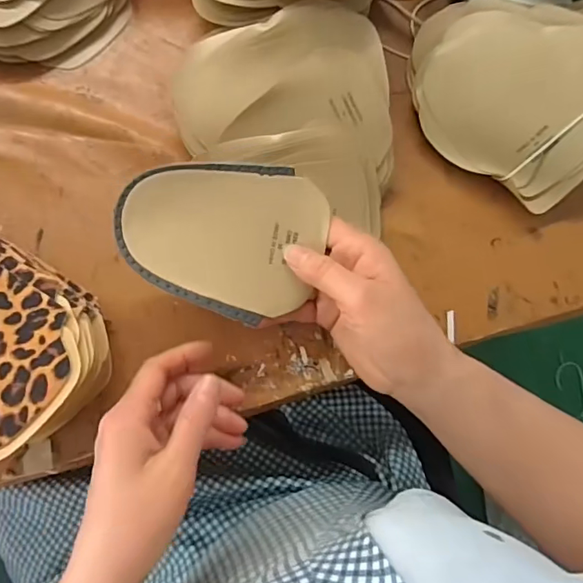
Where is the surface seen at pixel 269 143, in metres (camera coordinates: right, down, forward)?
(-0.017, -0.108, 0.355)

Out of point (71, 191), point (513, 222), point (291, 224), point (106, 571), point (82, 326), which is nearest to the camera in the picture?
point (106, 571)

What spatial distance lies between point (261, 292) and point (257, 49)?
17.2 cm

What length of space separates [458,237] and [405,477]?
0.208 meters

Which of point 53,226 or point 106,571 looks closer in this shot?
point 106,571

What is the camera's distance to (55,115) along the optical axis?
363 millimetres

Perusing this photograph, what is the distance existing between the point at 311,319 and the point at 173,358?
0.100 m

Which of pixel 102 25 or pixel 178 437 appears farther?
pixel 102 25

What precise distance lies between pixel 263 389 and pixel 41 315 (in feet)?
0.543

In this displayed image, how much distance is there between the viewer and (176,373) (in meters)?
0.328

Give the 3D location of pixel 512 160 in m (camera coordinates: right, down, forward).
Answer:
(0.169, -0.103, 0.399)

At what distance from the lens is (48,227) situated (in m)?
0.360

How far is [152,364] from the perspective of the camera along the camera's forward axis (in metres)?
0.316

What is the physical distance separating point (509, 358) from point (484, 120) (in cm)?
90.5

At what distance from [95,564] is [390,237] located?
0.294m

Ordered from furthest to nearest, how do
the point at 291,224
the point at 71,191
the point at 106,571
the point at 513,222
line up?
the point at 513,222
the point at 71,191
the point at 291,224
the point at 106,571

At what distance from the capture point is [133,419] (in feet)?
0.935

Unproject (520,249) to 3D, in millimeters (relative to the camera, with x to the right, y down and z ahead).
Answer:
(181, -35, 417)

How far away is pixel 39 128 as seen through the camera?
36.1 cm

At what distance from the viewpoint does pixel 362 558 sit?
0.251 m

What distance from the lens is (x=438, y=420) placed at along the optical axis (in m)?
0.337

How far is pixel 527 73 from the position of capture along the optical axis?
0.382 meters

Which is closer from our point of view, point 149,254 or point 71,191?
point 149,254
